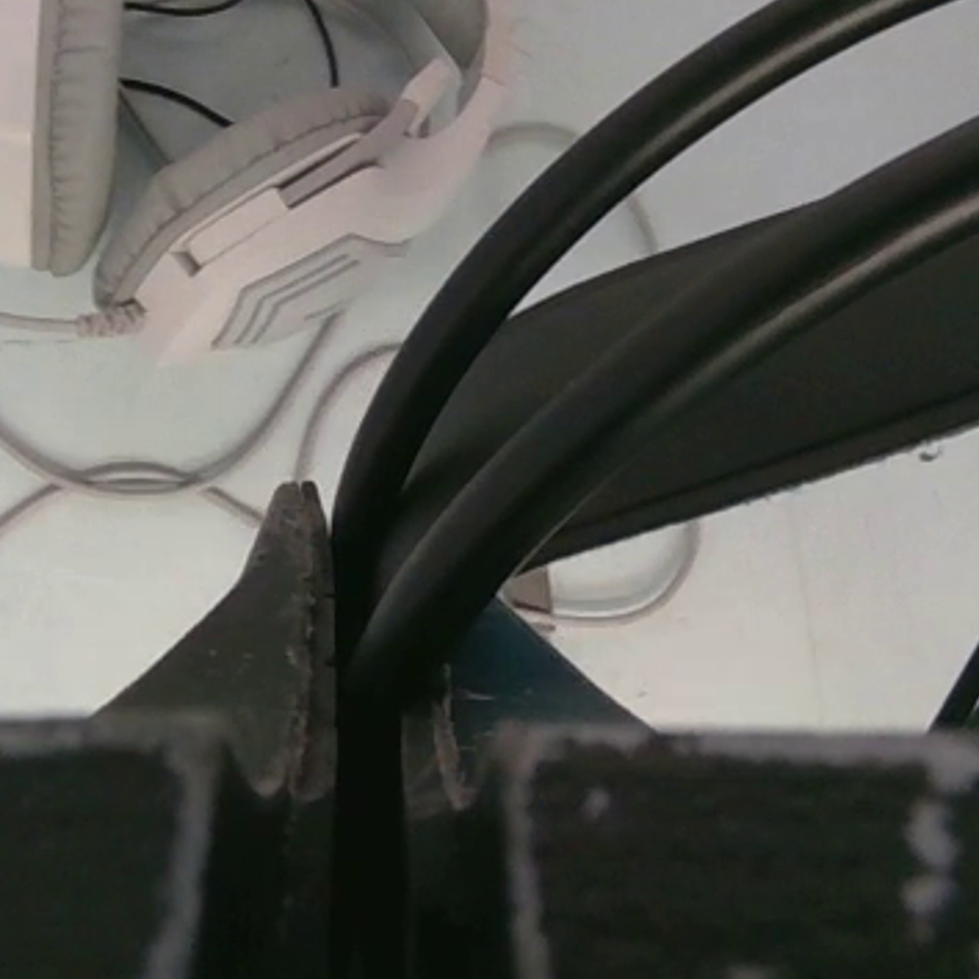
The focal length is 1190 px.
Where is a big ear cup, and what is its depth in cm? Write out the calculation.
Pixel: (258, 150)
Endpoints: (97, 268), (350, 90)
Size in pixels = √((350 - 97)² + (268 - 90)²) = 309 px
True size ≈ 9.5 cm
Depth = focal length × true size / size in pixels = 1190 × 9.5 / 309 = 36.6 cm
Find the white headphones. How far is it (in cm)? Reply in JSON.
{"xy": [266, 222], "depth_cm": 35.0}
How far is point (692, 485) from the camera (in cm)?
10.1
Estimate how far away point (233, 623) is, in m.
0.10
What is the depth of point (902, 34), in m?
0.52
